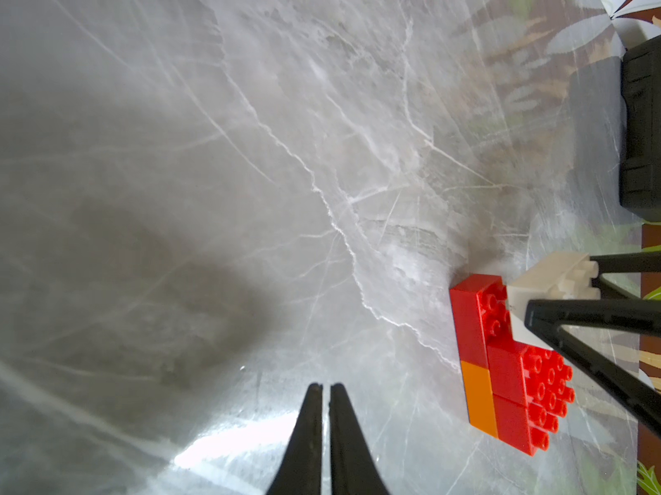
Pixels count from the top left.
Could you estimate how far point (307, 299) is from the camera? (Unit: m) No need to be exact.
Its depth is about 0.13m.
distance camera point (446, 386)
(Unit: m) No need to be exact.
0.19m, roughly.
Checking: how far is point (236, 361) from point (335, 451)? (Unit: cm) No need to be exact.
6cm or so.
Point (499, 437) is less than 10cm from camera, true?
no
